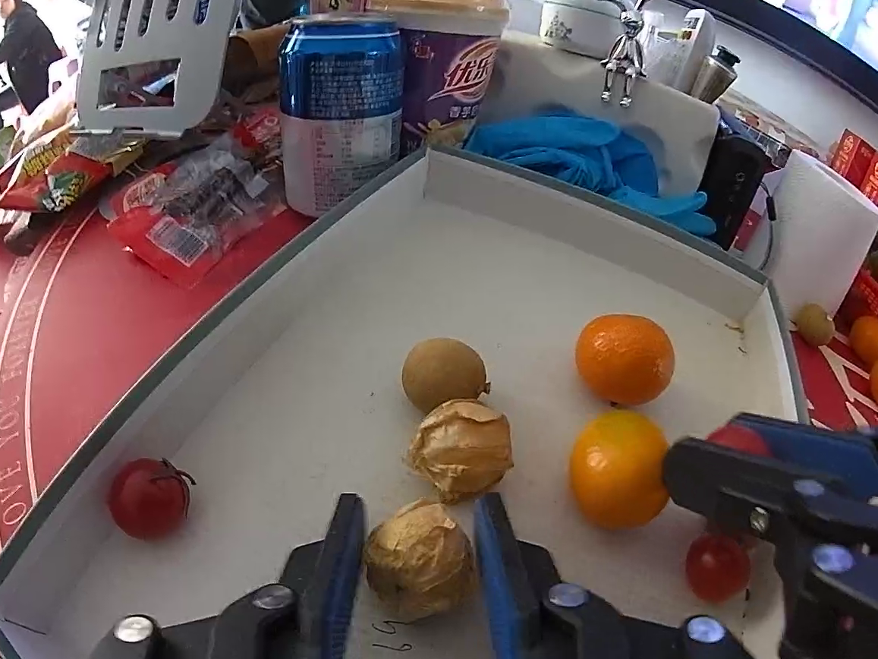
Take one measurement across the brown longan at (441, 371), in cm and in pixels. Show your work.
Actual size ≈ 2.7 cm
Edges: (401, 385), (482, 359)
Apparent size = √((482 - 401)² + (385 - 359)²) = 85 px
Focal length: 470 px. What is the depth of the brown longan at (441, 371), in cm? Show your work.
Depth = focal length · actual size / apparent size = 470 · 2.7 / 85 = 14.9 cm
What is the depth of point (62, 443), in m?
0.142
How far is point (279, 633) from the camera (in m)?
0.072
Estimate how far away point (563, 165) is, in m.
0.234
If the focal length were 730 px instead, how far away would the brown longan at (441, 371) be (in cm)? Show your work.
Depth = focal length · actual size / apparent size = 730 · 2.7 / 85 = 23.2 cm
